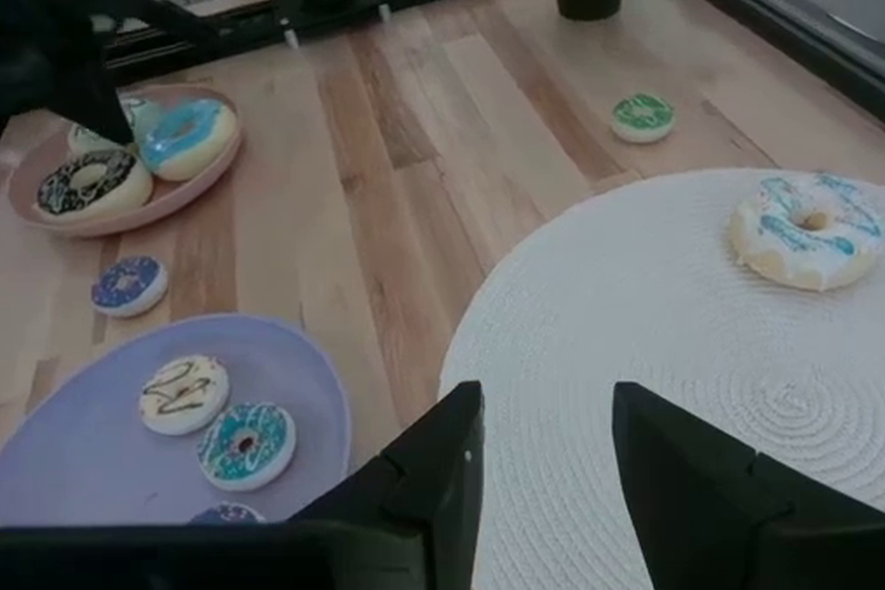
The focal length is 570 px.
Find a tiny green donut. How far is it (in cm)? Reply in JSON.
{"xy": [641, 112], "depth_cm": 44.6}
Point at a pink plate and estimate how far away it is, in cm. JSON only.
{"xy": [46, 157], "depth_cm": 48.2}
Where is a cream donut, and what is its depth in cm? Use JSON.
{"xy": [809, 234], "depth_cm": 32.0}
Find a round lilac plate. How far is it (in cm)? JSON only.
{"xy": [84, 469], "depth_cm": 30.5}
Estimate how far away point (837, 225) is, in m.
0.324
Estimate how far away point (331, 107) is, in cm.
52.9
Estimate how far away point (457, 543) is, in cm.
7.5
